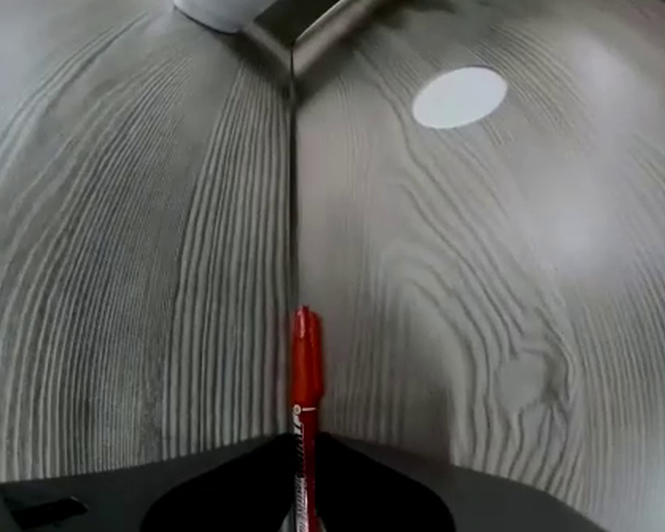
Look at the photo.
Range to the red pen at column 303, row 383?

109 mm.

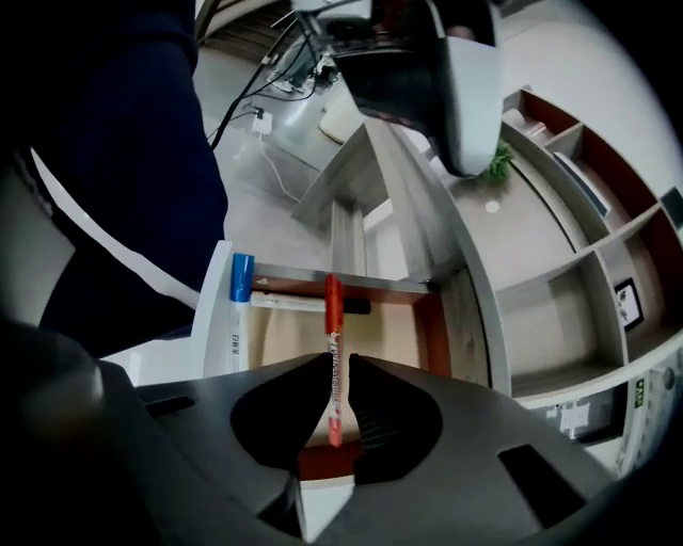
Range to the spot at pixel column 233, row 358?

115 mm.

